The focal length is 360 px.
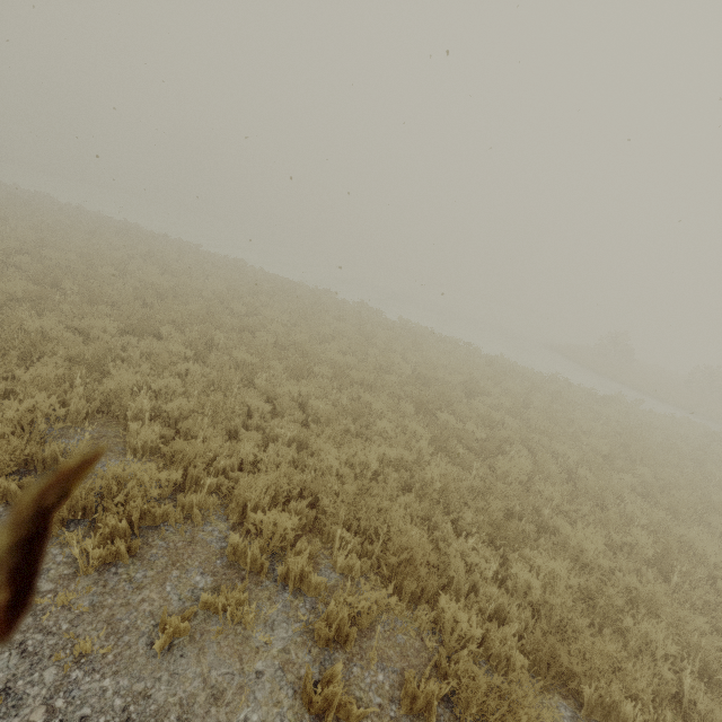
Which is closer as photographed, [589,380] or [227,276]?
[227,276]

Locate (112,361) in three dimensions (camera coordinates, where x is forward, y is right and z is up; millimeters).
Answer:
(7430, -5120, -12)

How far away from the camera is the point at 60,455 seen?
4.52 metres

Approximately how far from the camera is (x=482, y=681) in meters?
3.12

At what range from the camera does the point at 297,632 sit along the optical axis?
3.47 m

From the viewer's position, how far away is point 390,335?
49.3 ft

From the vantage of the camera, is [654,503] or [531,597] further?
[654,503]

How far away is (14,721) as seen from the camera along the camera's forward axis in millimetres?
2436

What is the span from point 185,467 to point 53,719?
2.94 m

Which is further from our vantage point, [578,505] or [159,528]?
[578,505]

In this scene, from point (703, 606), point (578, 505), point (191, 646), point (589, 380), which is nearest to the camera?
point (191, 646)

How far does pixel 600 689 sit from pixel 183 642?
3993 millimetres

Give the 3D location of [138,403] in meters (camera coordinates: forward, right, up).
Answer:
(5.89, -3.64, -0.69)

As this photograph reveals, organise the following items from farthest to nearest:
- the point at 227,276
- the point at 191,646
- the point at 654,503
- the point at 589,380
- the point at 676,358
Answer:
the point at 676,358, the point at 589,380, the point at 227,276, the point at 654,503, the point at 191,646

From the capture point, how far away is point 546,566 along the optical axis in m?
4.73

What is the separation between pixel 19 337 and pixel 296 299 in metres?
10.4

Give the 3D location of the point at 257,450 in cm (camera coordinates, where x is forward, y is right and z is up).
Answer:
(552, -158, -137)

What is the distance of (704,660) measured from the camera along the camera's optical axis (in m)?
4.35

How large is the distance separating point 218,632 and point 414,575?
208 cm
